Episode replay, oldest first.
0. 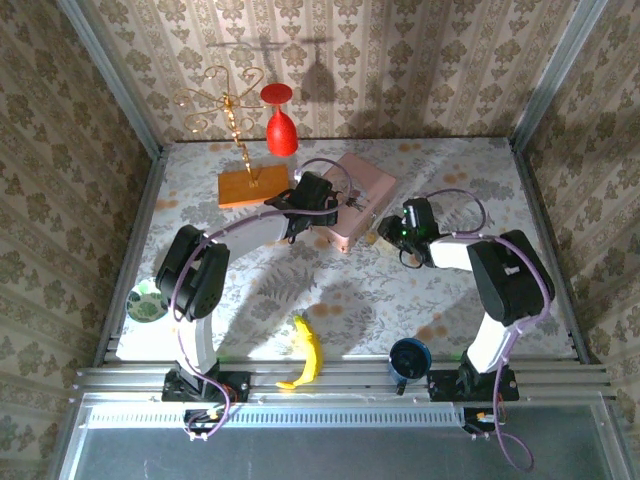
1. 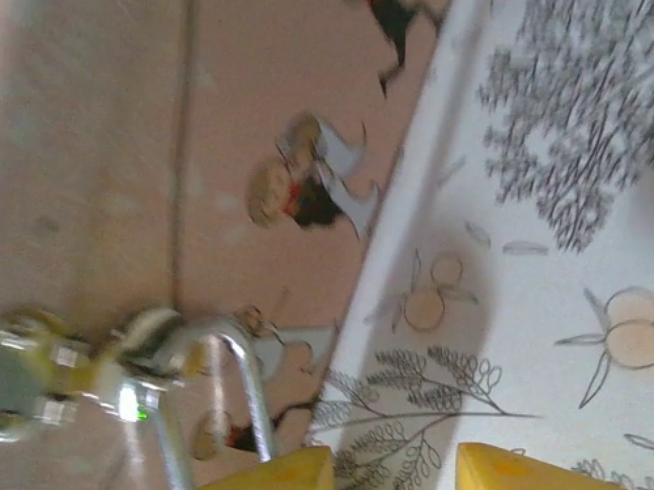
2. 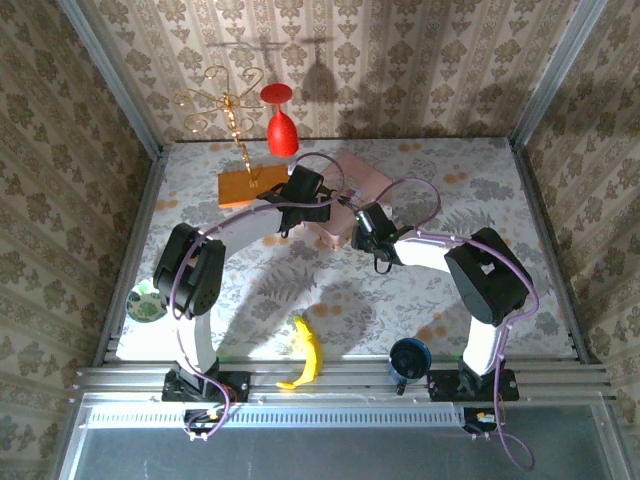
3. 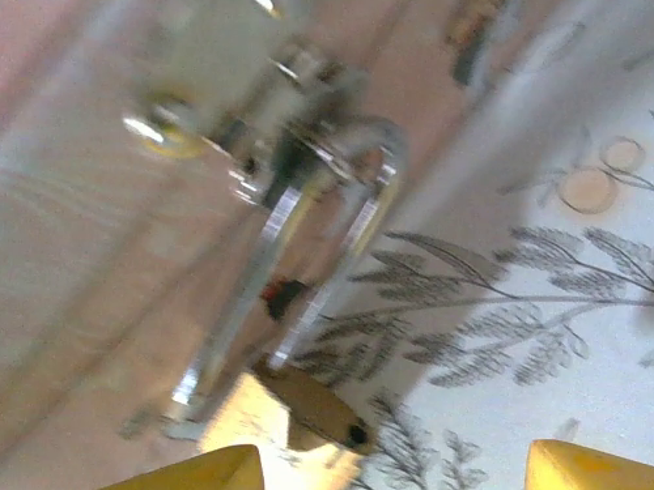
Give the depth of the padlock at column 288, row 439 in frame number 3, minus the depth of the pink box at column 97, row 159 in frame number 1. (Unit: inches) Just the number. 1.0
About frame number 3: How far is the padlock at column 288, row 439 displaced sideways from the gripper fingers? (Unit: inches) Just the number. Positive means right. -0.8
